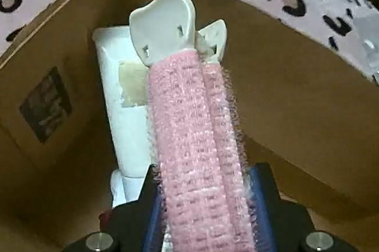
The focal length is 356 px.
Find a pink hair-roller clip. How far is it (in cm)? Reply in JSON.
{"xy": [205, 164], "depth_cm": 9.7}
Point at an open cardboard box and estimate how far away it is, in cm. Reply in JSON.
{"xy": [311, 71], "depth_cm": 17.9}
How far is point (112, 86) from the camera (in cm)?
18.6
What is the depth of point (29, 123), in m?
0.17
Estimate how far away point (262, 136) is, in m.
0.23
